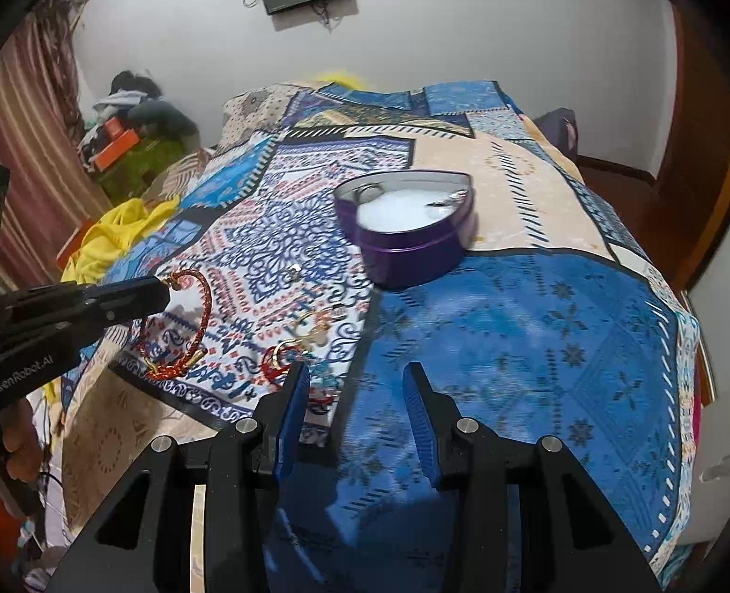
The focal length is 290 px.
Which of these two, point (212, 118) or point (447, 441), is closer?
point (447, 441)

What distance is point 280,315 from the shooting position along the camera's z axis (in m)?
0.171

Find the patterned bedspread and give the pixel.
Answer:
(549,318)

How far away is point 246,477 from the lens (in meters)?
0.057

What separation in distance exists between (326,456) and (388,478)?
27 millimetres

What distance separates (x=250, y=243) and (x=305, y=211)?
60 mm

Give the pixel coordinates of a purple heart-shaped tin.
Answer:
(409,252)

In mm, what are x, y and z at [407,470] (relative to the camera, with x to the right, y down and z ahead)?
(18, 69, 100)

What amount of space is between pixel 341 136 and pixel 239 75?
1.421 meters

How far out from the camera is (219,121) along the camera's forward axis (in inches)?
52.44

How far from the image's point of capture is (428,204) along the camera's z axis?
0.185 meters

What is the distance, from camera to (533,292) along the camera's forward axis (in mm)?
136

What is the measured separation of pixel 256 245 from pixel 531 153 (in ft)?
1.055

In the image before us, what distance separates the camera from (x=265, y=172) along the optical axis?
1.016ft

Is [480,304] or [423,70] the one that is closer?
[480,304]

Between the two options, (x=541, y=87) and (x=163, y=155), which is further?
(x=163, y=155)

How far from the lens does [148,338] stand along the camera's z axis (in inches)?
5.63

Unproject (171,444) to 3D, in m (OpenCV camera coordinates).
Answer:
(-0.054, 0.042, 0.060)

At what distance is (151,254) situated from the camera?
0.195m
